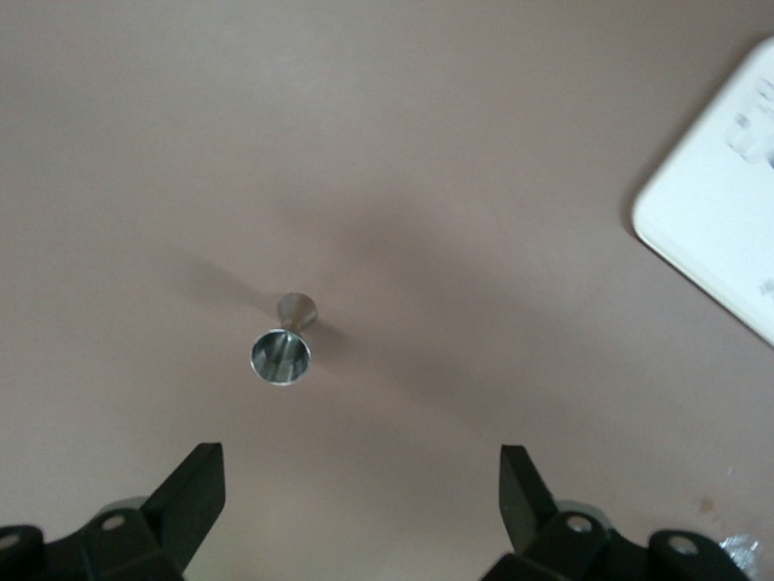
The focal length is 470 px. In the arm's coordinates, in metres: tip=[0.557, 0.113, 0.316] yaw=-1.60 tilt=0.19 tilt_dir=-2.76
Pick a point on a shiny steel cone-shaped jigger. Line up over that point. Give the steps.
Shiny steel cone-shaped jigger: pixel (281, 357)
Spot straight below the gripper: (355, 275)
Offset right in the image ≈ -0.065 m
Offset up in the image ≈ -0.048 m
Image right, in the arm's axes = (cos(yaw), sin(yaw)) = (cos(-1.60), sin(-1.60)) = (-0.029, -1.000)
Image up, in the arm's axes = (-sin(yaw), cos(yaw)) = (1.000, -0.029)
Move = offset right * image right + offset up * image up = -0.065 * (-0.029, -1.000) + (-0.048) * (1.000, -0.029) = (-0.046, 0.066) m
Goal = tip + move = (0.557, 0.113) + (-0.046, 0.066) = (0.511, 0.179) m
Length of the move = sqrt((-0.046)^2 + 0.066^2) = 0.080 m
Already lined up (within 0.02 m)? 0.080 >= 0.02, so no
